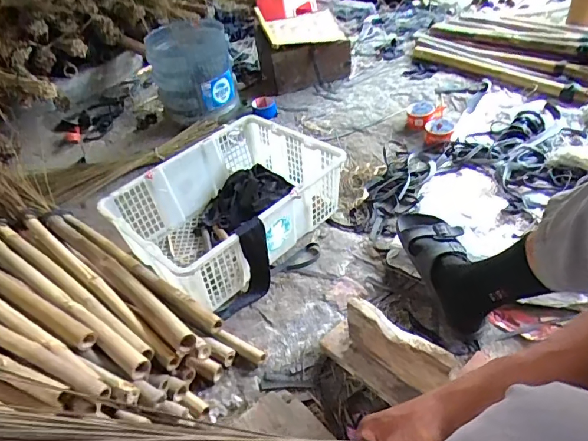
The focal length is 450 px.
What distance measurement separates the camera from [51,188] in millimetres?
1229

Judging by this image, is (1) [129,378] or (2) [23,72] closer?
(1) [129,378]

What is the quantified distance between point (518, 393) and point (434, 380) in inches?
17.41

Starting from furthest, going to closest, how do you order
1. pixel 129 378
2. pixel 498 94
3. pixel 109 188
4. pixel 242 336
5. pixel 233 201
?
pixel 498 94 > pixel 109 188 > pixel 233 201 > pixel 242 336 > pixel 129 378

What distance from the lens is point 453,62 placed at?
5.370 ft

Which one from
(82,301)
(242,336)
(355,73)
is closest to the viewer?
(82,301)

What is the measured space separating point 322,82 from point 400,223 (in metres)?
0.89

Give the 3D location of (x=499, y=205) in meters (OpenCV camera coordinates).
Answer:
(0.472, -0.035, 1.034)

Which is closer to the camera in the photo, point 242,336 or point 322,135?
point 242,336

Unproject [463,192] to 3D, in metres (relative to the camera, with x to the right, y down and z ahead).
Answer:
(0.413, -0.068, 1.098)

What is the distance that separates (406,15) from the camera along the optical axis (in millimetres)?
2277

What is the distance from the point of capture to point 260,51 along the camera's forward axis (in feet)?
6.06

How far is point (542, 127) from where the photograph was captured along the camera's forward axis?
3.991ft

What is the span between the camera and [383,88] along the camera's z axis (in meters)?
1.61

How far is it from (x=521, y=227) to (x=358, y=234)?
0.35m

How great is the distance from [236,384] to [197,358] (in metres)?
0.08

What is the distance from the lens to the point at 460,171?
3.792ft

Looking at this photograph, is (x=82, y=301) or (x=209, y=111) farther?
(x=209, y=111)

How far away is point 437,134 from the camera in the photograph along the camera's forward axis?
127.8cm

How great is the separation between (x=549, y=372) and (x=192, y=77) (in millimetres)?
1170

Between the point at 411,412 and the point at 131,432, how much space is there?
404mm

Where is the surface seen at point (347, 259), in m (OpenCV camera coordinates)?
(0.115, 0.085, 0.976)

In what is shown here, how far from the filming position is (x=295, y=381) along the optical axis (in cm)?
79.1
